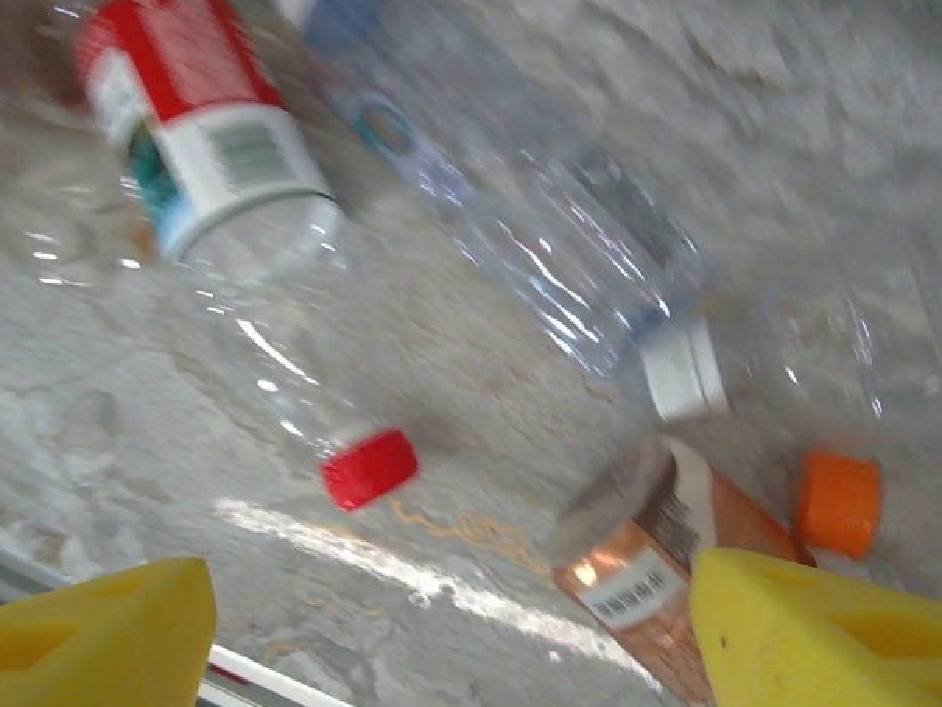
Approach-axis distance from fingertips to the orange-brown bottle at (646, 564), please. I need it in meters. 0.05 m
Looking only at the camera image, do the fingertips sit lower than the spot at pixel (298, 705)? No
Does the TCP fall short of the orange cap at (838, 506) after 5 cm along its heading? Yes
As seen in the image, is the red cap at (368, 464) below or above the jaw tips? Above
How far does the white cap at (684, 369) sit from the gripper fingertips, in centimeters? 12 cm
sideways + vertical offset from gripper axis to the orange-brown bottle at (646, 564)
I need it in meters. 0.05 m to the right, 0.04 m down
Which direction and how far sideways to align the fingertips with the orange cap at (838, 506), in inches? 4 in to the right
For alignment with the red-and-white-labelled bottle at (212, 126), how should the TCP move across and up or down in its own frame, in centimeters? 8 cm to the left, 5 cm up
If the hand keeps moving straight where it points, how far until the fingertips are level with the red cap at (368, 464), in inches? 4 in
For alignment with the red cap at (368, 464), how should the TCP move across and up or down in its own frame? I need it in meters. 0.03 m to the left, 0.04 m down
